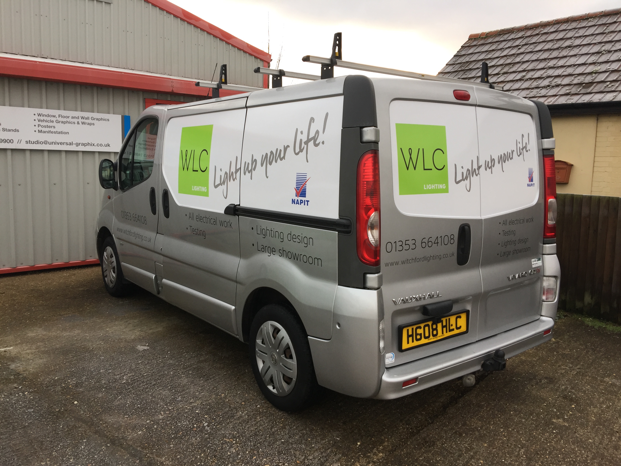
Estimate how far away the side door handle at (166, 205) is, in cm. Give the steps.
Edge pixels: (166, 188), (166, 218)
Real span ≈ 22.8 cm
Apparent span = 218 - 188 = 30 px
Focal length ≈ 520 px
Distance = focal length · real span / apparent span = 520 · 22.8 / 30 = 395.2 cm
